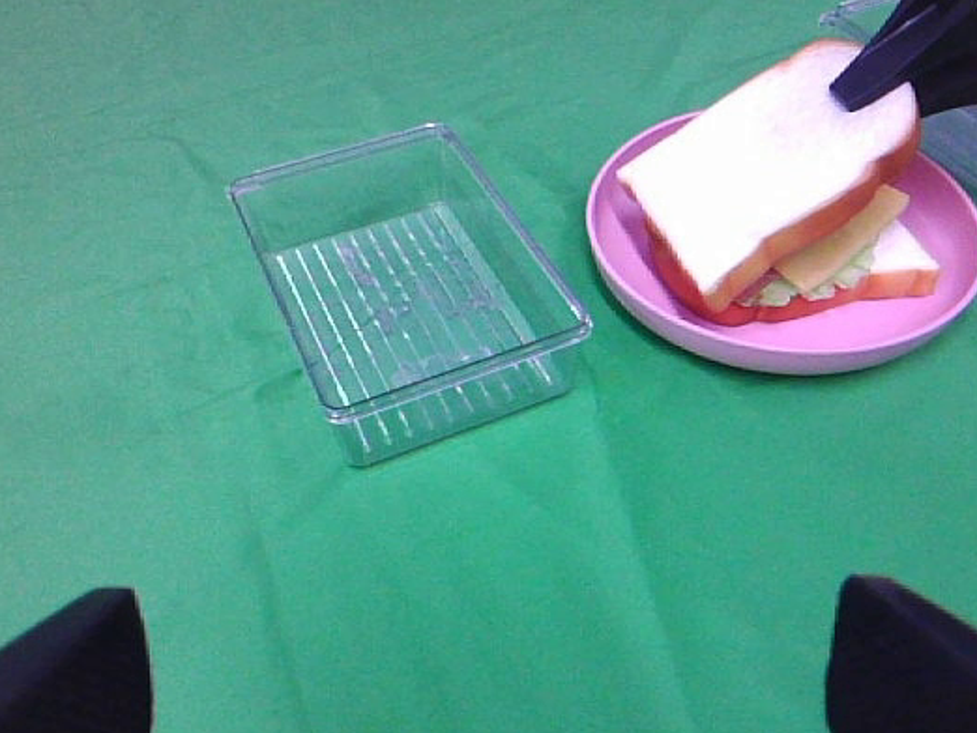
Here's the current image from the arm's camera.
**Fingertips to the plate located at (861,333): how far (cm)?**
about 41.3cm

